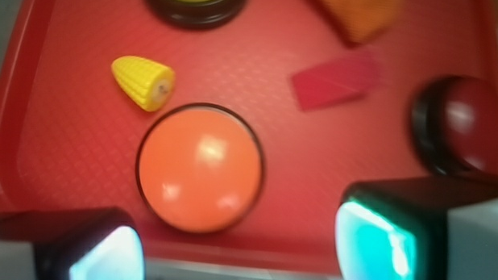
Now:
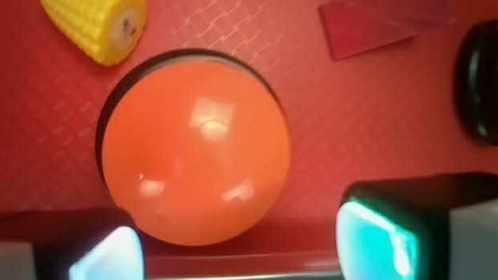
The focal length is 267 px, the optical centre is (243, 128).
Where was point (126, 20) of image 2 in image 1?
[161, 85]
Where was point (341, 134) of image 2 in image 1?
[309, 165]
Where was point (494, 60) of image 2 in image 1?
[435, 107]
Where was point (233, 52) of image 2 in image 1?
[228, 106]
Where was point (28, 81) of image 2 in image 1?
[99, 120]
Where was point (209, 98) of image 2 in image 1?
[205, 130]
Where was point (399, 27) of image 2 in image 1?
[346, 87]
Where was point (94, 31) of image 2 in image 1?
[143, 91]
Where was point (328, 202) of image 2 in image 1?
[301, 218]
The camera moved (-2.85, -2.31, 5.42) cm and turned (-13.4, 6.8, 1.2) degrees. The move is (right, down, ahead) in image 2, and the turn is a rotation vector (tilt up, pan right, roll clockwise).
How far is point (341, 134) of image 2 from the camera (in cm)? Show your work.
Same point in image 1: (309, 165)
Lens distortion: small
With the camera's turn undone = (309, 165) rotated by (13.4, -6.8, -1.2) degrees = (276, 101)
Shift in x = 276 − 341 = -65 px
Pixels from centre = 276 − 243 = 33 px
Depth = (focal length × move right − pixels from centre × move ahead) / shift = (267 × (-2.85) − 33 × 5.42) / (-65) = (-760.95 − 178.86) / (-65) = -939.81 / (-65) = 14.5 cm
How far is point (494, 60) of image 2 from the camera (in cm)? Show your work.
Same point in image 1: (435, 107)
Lens distortion: too large to triangulate
Depth by eye ≈ 14.0 cm
